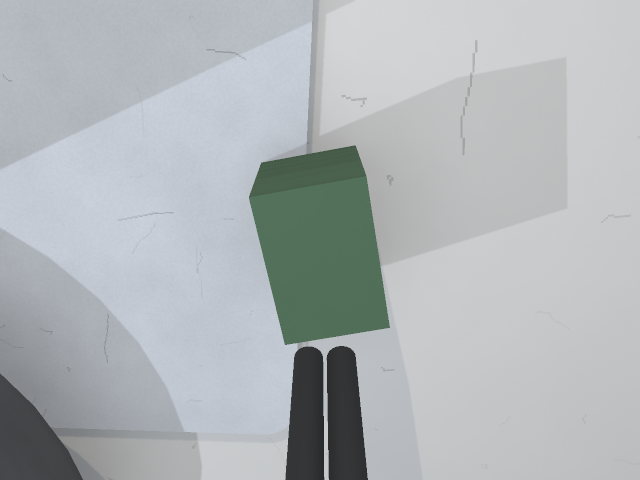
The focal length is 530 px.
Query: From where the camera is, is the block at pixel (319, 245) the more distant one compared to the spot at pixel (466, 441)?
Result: no
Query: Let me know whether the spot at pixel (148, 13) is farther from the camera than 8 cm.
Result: yes
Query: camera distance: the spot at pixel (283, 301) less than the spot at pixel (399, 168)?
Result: yes
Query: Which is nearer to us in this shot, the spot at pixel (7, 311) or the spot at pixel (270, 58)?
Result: spot at pixel (270, 58)
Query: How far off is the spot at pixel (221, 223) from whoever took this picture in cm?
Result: 19.1
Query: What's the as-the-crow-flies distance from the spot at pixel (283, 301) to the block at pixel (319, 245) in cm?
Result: 2.1
